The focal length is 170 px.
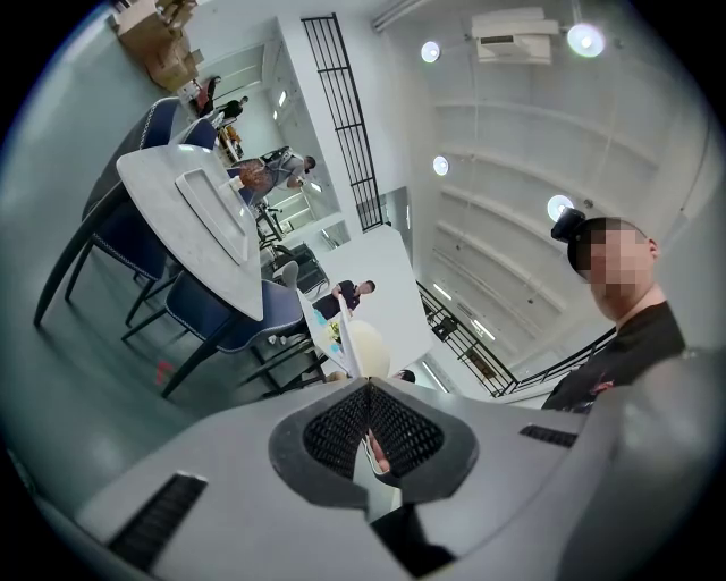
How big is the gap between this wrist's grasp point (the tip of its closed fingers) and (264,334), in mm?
746

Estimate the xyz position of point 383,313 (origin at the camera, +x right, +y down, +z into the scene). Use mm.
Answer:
(356, 416, 3307)

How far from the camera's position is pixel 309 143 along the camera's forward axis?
11.683 ft

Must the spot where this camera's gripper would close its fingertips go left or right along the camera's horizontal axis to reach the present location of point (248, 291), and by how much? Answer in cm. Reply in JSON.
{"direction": "left", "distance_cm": 43.9}

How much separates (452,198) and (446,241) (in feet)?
5.417

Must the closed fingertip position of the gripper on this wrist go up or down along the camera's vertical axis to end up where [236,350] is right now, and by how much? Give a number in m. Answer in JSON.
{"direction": "down", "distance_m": 0.217}

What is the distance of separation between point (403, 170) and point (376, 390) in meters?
5.939

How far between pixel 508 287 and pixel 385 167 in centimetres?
525.2

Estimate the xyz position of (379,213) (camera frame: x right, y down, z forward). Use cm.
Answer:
(44.5, -254.7, 525.5)

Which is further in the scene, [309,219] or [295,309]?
[309,219]

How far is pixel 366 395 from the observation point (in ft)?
0.322

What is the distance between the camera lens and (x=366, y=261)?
4.092 meters

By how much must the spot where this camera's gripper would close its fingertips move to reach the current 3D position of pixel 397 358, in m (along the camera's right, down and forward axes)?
(0.544, 1.083, 2.726)

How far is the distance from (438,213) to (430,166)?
183.0cm

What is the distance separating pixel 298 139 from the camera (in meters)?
3.768

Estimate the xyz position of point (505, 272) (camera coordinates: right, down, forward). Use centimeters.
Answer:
(430.0, -60.4, 442.3)

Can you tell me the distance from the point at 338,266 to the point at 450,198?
4388mm

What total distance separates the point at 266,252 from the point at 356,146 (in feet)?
11.446

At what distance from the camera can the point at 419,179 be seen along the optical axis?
15.611 ft

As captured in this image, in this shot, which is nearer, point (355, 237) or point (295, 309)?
point (295, 309)

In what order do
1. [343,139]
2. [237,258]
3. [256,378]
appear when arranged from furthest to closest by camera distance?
[343,139], [256,378], [237,258]

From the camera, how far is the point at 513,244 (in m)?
3.872

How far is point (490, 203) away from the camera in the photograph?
3839mm

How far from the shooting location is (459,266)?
6022mm

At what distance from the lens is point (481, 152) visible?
10.441ft

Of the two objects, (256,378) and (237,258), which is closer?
(237,258)

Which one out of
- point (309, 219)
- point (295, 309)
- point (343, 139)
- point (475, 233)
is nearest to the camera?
point (295, 309)
